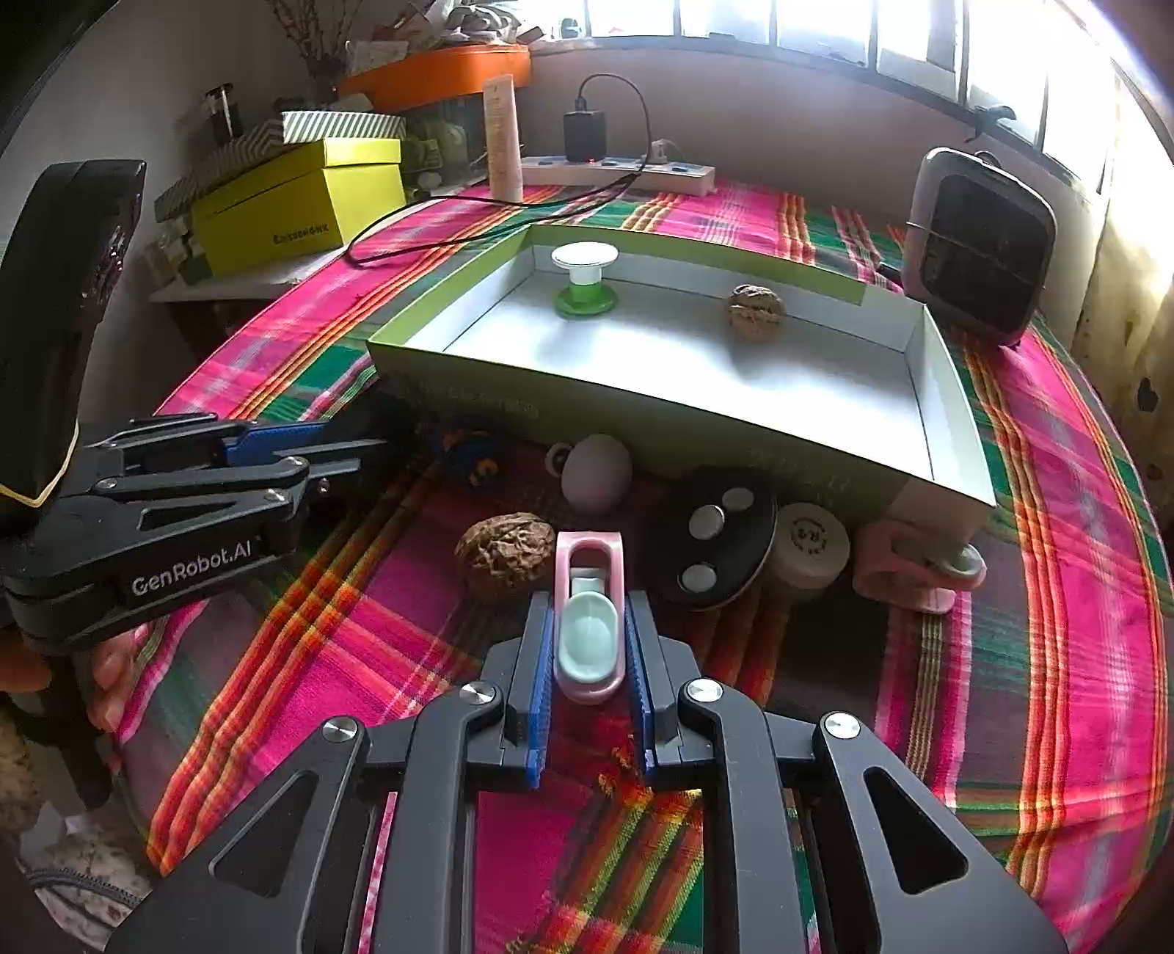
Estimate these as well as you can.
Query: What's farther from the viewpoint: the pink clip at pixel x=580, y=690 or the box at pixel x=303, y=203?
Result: The box is deeper.
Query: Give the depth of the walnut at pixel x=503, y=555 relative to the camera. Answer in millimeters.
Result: Somewhere near 118 millimeters.
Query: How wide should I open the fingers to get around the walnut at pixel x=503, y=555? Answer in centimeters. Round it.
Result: 3 centimeters or so.
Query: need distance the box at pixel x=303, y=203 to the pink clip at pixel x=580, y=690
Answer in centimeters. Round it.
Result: It's about 52 centimeters.
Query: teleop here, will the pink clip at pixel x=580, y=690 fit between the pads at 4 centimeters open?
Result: Yes.
